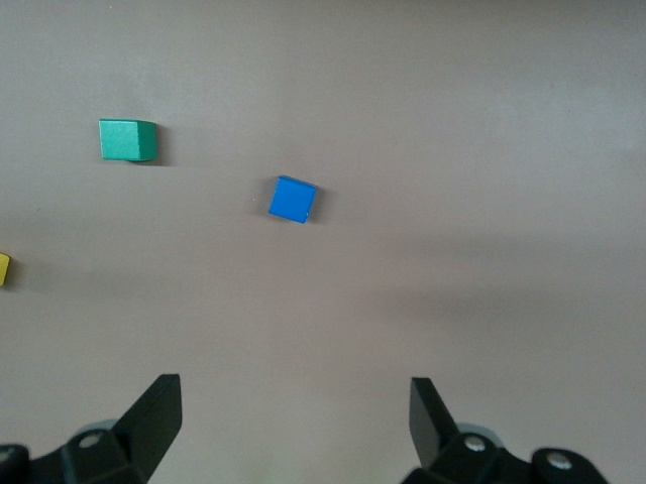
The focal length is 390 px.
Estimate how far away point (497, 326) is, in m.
0.59
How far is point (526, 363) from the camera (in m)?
0.61
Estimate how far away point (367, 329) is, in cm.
59.3
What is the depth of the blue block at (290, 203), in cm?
51.0
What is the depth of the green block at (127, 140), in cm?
48.0
